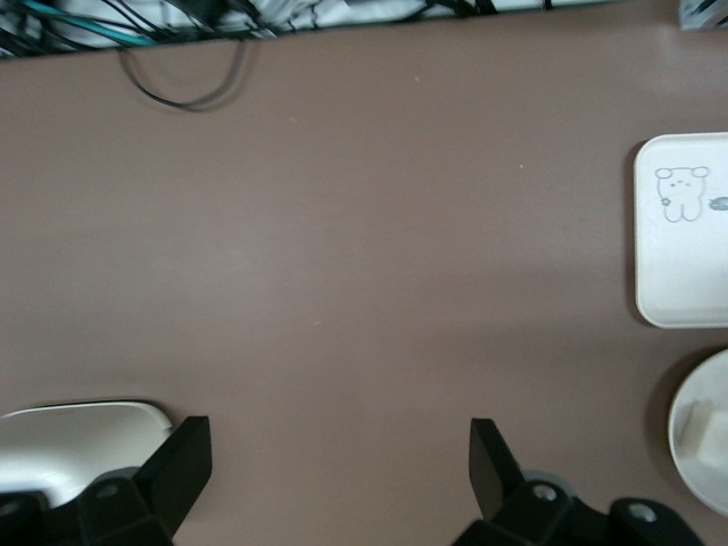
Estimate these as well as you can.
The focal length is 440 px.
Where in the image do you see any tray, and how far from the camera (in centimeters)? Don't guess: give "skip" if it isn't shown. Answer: (683, 250), 50.5 centimetres
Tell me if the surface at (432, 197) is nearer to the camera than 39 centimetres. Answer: no
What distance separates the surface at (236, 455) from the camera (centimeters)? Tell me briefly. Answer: The depth at the surface at (236, 455) is 53.8 centimetres.
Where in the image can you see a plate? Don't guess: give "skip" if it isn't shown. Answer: (696, 484)
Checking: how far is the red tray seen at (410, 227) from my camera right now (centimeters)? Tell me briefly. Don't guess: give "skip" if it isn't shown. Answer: skip
